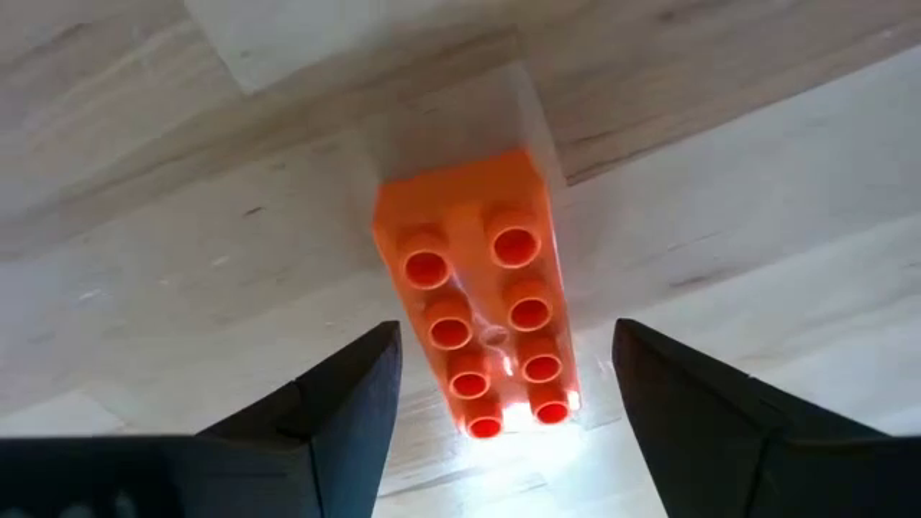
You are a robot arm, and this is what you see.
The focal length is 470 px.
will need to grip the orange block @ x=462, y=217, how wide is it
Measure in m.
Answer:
My estimate is 0.030 m.
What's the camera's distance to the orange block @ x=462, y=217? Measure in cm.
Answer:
8.4 cm, roughly.
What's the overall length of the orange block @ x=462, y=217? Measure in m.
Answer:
Estimated 0.060 m.
